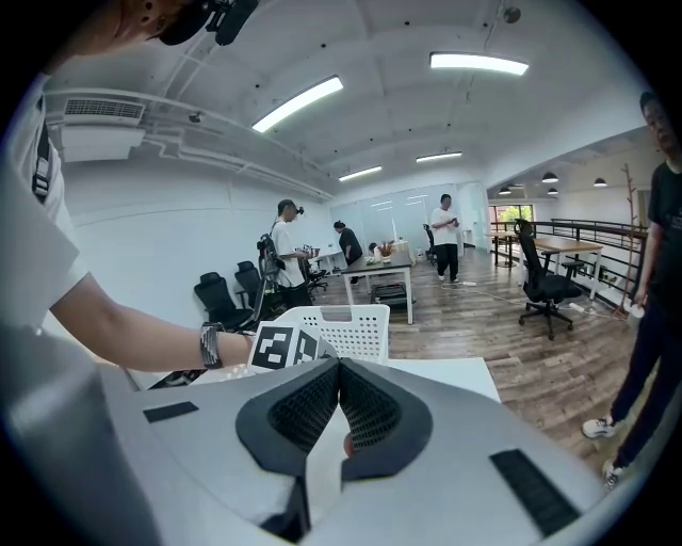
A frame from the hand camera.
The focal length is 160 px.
Operator: is the spot at (441,180) more distant from the lens than the spot at (441,274)
Robot: Yep.
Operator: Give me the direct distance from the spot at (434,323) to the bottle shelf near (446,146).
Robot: No bottle shelf in view.
Operator: From where this photo was taken, how far away is the spot at (438,346)?
Robot: About 1.41 m.
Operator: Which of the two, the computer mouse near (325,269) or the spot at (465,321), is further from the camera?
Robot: Not in frame.
Operator: Give a pixel on any basket, and its distance along the optical axis in metres.
Robot: (356,328), 0.38 m
